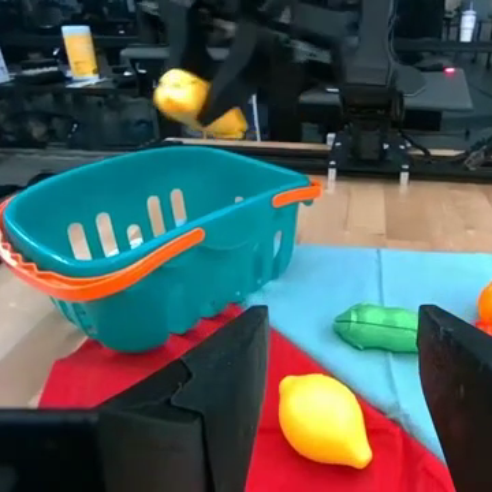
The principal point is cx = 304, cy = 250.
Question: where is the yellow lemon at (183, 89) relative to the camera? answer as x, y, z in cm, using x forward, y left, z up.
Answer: (30.2, 8.3, 11.0)

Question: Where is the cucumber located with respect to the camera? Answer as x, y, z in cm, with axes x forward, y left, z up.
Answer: (31.7, -5.0, -5.5)

